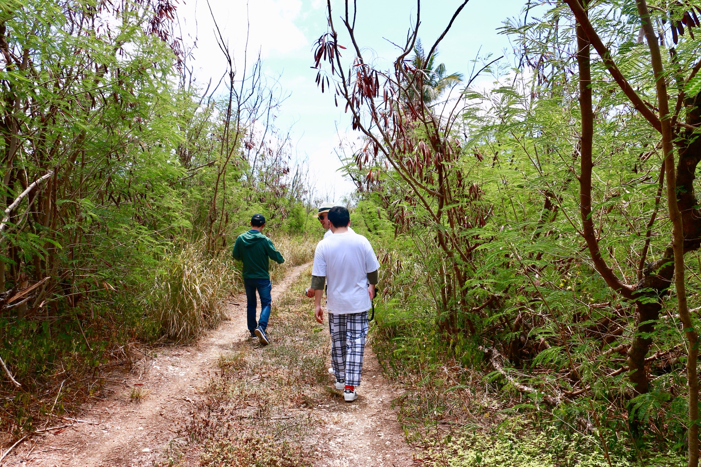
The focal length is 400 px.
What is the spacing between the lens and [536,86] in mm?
3318

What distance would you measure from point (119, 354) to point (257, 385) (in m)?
1.81

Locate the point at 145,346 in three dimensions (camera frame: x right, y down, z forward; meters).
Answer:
(-2.80, 1.54, 5.50)

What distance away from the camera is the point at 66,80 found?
4.04 meters

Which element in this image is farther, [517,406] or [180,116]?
[180,116]

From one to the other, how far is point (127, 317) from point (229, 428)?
2.86m

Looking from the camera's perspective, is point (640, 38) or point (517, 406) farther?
point (517, 406)

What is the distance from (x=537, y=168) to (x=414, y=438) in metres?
2.41

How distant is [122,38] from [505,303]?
522 cm

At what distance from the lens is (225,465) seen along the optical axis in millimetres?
3004

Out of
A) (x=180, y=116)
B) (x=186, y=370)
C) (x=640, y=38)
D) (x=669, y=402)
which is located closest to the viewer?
(x=640, y=38)

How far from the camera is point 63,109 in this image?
3977mm

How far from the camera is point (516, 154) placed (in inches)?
137

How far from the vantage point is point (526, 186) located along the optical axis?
2.93 metres

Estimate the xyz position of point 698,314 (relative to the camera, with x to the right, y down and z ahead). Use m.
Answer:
(2.19, 0.51, 2.53)

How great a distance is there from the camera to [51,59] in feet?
12.5

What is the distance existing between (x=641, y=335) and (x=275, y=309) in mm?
6790

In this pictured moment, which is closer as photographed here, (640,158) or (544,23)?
(544,23)

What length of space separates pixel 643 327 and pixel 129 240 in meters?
5.11

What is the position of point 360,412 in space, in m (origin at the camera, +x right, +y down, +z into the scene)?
(0.10, 1.83, 4.11)

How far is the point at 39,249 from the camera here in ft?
12.7

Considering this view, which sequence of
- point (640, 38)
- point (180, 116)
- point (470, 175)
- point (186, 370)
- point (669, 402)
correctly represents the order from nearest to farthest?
point (640, 38) → point (669, 402) → point (470, 175) → point (186, 370) → point (180, 116)

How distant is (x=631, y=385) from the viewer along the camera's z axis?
2703 millimetres
